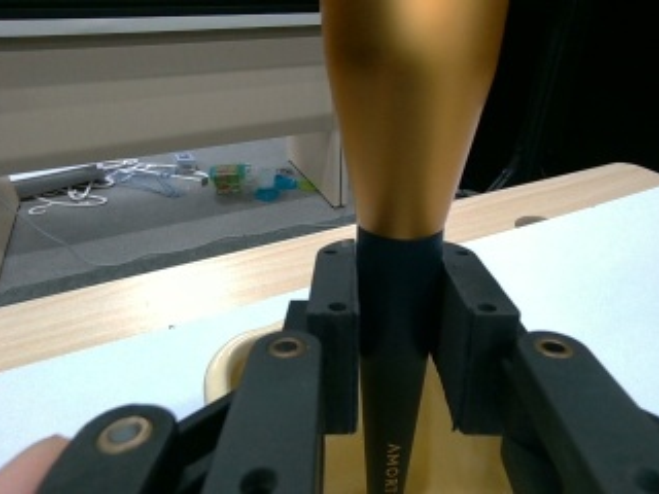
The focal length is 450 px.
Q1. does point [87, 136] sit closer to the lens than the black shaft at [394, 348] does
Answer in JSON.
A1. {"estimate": false}

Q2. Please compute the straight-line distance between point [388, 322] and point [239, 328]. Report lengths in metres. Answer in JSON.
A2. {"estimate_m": 0.214}

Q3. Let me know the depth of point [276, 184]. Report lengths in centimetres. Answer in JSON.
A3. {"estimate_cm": 195.9}

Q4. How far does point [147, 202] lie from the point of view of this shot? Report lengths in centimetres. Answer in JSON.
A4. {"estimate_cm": 188.9}

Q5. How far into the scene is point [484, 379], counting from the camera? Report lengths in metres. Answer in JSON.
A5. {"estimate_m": 0.077}

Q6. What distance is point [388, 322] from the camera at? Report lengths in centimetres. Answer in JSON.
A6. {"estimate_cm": 9.2}

